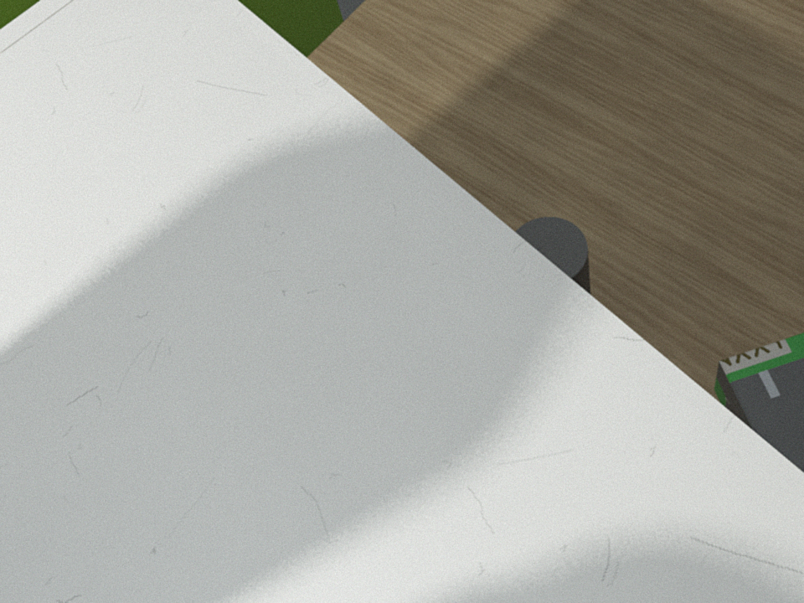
The spot at pixel (456, 117) or the spot at pixel (698, 443): which one is farther away from the camera? Reply in plain English.

The spot at pixel (456, 117) is more distant.

I want to know how far the spot at pixel (784, 89) is from the camera. Reply in plain English.

522 mm or so.

Tell me whether the spot at pixel (203, 598) is closer to the camera than the spot at pixel (626, 79). Write 1 for yes and 0 for no.

1

I want to know how far the spot at pixel (327, 597) is from the camera. Reply in plain English.

It's 205 mm away.

How far away does the spot at pixel (511, 181) sit from the point where this was shot? Reply in plain English.

I'd say 526 mm.

